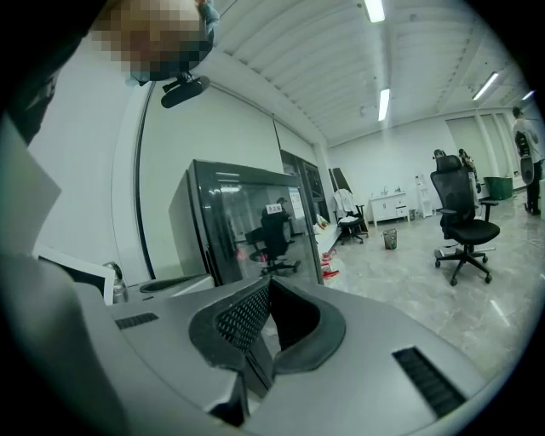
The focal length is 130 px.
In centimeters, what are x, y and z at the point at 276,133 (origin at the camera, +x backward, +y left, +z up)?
(-196.4, -5.9, 139.7)

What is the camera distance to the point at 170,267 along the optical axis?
2.153 feet

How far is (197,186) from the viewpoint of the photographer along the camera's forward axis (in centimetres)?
19.5

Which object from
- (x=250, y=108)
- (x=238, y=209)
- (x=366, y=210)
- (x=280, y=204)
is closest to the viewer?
(x=238, y=209)

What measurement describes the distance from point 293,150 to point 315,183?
3.662ft

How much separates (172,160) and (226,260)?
969 millimetres

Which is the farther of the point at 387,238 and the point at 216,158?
the point at 387,238

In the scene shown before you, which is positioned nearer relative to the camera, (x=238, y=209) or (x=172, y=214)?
(x=238, y=209)

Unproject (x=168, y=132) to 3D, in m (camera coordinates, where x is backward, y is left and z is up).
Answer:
(-0.722, 0.805, 0.641)

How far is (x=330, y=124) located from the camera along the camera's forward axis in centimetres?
284.6

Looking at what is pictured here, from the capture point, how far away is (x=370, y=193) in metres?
3.209

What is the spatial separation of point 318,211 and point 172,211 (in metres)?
2.962

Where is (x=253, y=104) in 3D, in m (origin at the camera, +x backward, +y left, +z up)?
(-1.554, 0.290, 1.659)

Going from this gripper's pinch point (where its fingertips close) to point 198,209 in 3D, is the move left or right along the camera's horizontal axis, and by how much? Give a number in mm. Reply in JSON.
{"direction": "left", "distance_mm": 116}

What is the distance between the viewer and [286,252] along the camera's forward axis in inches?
13.33

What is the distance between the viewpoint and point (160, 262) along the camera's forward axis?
2.019 ft

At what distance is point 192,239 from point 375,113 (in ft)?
14.382

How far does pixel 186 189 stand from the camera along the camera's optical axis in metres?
0.227

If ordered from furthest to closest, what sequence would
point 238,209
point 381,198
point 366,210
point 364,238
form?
point 366,210 > point 381,198 > point 364,238 > point 238,209

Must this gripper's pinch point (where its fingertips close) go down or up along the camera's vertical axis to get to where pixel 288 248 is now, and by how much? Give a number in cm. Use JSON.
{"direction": "down", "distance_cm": 3.7}

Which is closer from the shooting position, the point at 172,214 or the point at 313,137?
the point at 172,214

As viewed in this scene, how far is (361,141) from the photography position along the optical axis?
317.3 centimetres

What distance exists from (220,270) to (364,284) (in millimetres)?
1559

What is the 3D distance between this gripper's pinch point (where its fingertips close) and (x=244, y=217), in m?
0.165

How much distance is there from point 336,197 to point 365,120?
7.968 ft

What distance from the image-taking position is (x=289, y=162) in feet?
8.251

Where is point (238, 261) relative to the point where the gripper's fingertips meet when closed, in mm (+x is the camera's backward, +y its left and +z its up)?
(-124, 59, -33)
